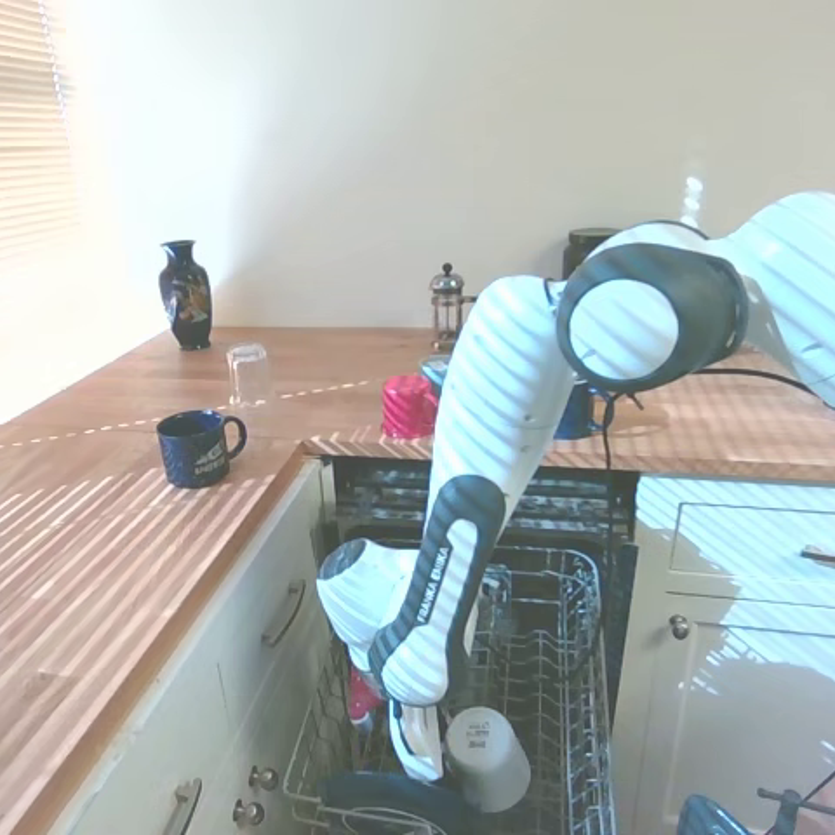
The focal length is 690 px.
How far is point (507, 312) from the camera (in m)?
0.58
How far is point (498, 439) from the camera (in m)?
0.61
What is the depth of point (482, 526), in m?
0.61
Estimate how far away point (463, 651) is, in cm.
65.4
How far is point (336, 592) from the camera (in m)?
0.76
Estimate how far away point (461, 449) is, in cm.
62.0
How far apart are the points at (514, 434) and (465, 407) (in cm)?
4.8
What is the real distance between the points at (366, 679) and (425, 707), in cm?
8.1
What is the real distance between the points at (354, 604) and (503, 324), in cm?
35.3
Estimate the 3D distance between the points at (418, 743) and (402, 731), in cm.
2.3
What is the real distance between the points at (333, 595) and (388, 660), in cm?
11.4
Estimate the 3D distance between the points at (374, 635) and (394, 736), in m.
0.11
